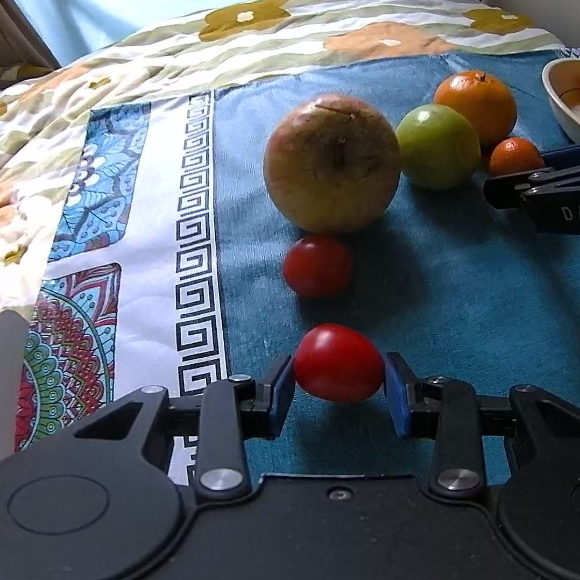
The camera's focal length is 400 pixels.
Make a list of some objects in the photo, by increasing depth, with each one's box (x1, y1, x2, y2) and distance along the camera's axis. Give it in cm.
1. large yellow-red apple: [264, 94, 400, 235], 18.6 cm
2. orange fruit: [488, 137, 546, 176], 21.2 cm
3. green fruit: [395, 104, 481, 190], 21.6 cm
4. orange fruit: [433, 70, 517, 150], 24.3 cm

